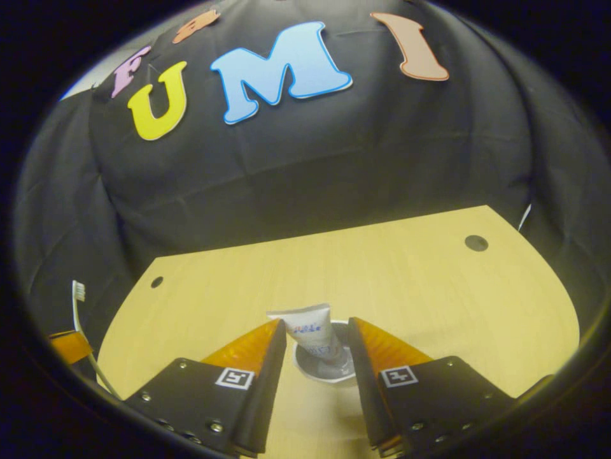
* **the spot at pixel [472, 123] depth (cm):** 36.8
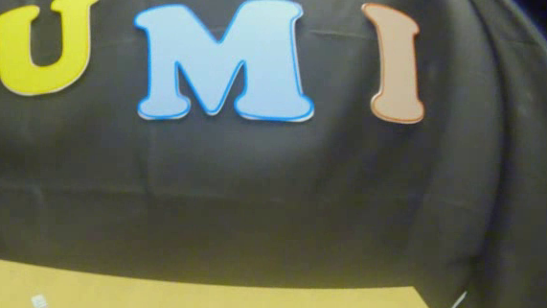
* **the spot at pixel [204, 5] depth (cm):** 36.8
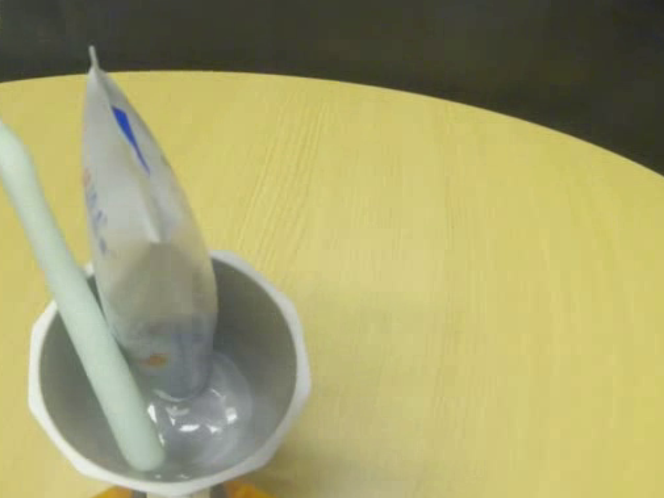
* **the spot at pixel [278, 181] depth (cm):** 32.7
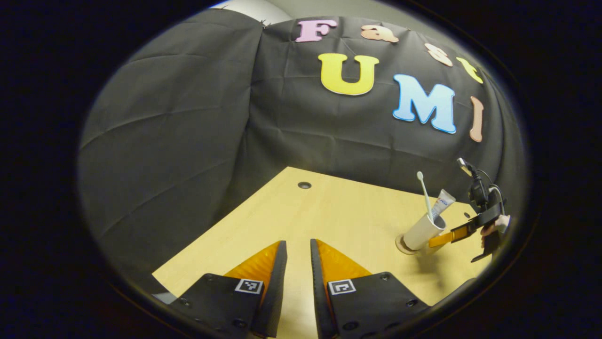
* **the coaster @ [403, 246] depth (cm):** 33.8
